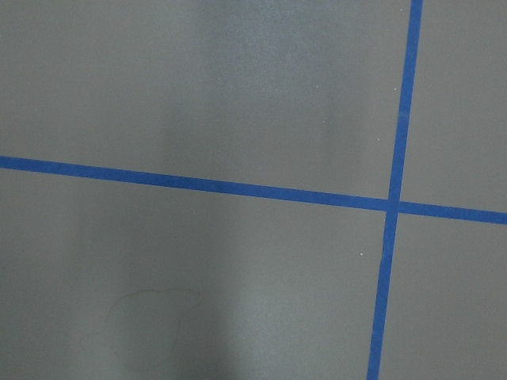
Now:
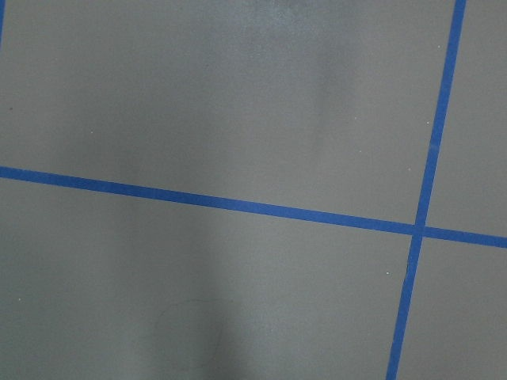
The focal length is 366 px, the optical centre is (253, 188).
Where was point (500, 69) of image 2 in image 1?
[467, 32]
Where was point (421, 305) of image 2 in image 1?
[401, 289]
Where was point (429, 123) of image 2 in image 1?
[397, 89]
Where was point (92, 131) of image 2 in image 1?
[36, 108]
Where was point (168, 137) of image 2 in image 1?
[118, 111]
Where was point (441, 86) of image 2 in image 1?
[407, 51]
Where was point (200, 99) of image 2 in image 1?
[151, 71]
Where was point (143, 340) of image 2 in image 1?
[93, 338]
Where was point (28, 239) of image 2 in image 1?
out of view
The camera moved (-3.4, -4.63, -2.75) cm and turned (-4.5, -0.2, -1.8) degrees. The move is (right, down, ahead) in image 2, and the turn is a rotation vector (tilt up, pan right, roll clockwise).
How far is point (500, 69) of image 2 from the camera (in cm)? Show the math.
In image 1: (467, 32)
Lens distortion: small
Without the rotation = (467, 32) rotated by (4.5, 0.2, 1.8) degrees = (482, 4)
Parallax in y = 4 - 69 = -65 px
Pixels from centre = 4 - 188 = -184 px
Depth = (focal length · move down - pixels from centre · move ahead) / parallax = (366 · (-4.63) - (-184) · (-2.75)) / (-65) = (-1694.58 - 506) / (-65) = -2200.58 / (-65) = 33.9 cm
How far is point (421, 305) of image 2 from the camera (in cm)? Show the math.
In image 1: (401, 289)
Lens distortion: small
Without the rotation = (401, 289) rotated by (4.5, 0.2, 1.8) degrees = (397, 263)
Parallax in y = 263 - 305 = -42 px
Pixels from centre = 263 - 188 = 75 px
Depth = (focal length · move down - pixels from centre · move ahead) / parallax = (366 · (-4.63) - 75 · (-2.75)) / (-42) = (-1694.58 - (-206.25)) / (-42) = -1488.33 / (-42) = 35.4 cm
